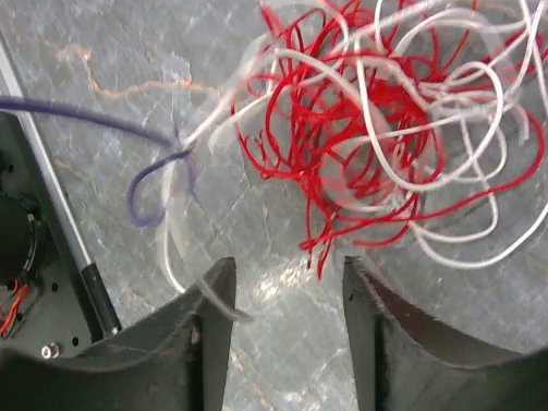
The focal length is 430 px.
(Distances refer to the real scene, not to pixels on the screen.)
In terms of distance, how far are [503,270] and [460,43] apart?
0.106 m

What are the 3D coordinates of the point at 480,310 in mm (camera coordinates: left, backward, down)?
(-90, -180, 46)

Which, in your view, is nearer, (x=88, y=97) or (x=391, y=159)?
(x=391, y=159)

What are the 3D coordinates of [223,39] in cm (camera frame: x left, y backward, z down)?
(3.0, -25.8, -9.9)

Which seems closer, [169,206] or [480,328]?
[480,328]

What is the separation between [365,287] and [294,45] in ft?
0.543

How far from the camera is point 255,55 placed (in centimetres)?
24.6

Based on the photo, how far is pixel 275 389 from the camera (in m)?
0.219

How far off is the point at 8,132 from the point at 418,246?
0.303m

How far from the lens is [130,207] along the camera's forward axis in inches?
10.90

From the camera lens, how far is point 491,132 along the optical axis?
6.77 inches

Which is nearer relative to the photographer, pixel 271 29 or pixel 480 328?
pixel 480 328

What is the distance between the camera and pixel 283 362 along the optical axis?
21.8 cm

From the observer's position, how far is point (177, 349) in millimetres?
77

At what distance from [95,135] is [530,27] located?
26.3 cm

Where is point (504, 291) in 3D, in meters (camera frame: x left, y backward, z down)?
(-0.099, -0.176, 0.037)

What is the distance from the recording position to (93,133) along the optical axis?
29.9 centimetres

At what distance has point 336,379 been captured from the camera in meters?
0.205

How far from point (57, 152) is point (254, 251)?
17.8 centimetres

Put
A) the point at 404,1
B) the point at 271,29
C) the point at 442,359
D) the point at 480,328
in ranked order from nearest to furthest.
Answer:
the point at 442,359
the point at 480,328
the point at 404,1
the point at 271,29

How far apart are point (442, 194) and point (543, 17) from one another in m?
0.088

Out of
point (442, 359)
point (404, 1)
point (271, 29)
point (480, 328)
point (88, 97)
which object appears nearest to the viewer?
point (442, 359)

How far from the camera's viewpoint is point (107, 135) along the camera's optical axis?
293 millimetres
